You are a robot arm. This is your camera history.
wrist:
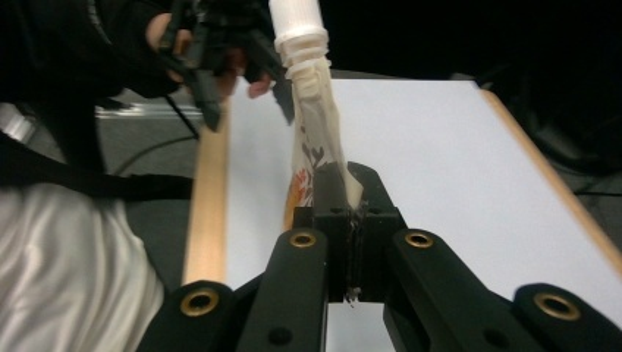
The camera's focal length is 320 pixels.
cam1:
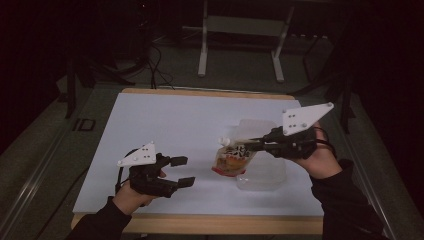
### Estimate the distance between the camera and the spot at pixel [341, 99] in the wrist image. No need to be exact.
0.59 meters

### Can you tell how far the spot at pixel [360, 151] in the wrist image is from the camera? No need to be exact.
0.51 meters

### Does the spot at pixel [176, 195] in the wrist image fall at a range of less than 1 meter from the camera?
Yep

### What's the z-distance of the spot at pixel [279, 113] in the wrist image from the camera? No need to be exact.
0.54 meters

